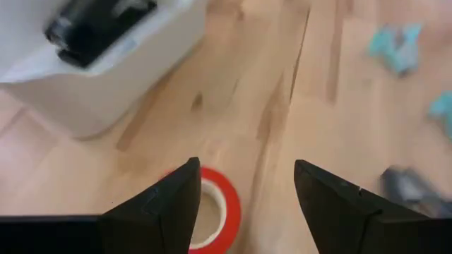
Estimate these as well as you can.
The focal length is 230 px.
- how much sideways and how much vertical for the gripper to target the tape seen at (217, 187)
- Move 0.018 metres to the left and 0.035 metres down to align with the tape seen at (217, 187).
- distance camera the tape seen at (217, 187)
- Maybe 0.155 metres.
